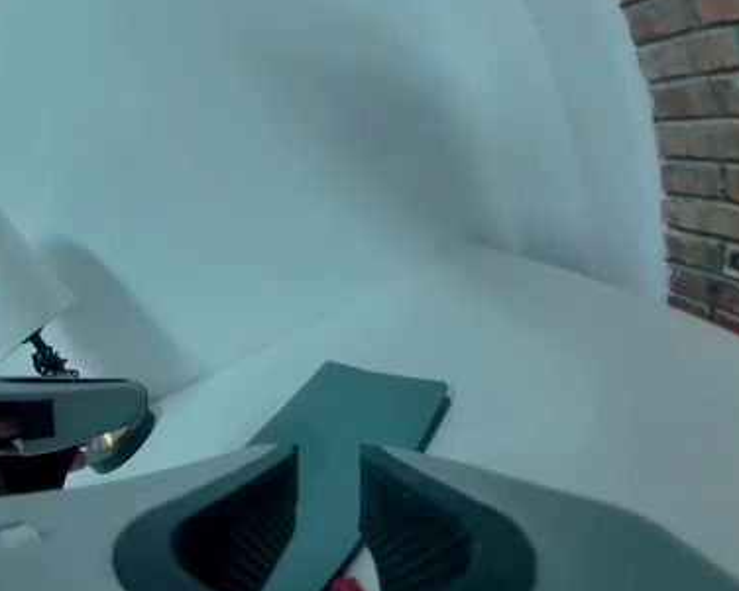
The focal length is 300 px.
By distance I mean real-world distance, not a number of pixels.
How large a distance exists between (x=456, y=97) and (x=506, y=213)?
8.38 inches

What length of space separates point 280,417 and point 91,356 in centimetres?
37.7

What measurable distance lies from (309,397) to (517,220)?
0.45 meters

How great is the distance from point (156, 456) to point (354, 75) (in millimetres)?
592

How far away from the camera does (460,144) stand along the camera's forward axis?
45.1 cm

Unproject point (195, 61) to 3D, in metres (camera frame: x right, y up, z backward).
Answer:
(-0.227, 0.325, -0.301)

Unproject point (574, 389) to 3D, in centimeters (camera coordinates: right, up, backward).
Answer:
(15.9, -7.1, -20.5)

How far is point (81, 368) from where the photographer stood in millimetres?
363

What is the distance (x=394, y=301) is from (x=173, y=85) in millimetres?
439

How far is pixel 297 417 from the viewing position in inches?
11.18

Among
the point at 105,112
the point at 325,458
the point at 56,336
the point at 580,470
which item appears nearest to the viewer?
the point at 580,470

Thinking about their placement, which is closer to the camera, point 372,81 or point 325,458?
point 325,458

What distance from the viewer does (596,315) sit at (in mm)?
258

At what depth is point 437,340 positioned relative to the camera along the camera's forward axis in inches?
12.57

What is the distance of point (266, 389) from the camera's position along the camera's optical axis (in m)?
0.35

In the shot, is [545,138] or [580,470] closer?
[580,470]

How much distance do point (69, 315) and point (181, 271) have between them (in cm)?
22.0

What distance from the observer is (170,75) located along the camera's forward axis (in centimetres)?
29.5

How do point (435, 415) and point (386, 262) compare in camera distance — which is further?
point (386, 262)

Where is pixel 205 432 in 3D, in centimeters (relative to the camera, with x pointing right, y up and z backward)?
(-19.7, -17.1, -31.1)

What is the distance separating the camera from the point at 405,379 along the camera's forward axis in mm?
279

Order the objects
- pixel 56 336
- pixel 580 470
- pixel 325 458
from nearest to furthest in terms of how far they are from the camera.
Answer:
pixel 580 470
pixel 325 458
pixel 56 336

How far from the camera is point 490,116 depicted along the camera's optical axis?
1.400ft
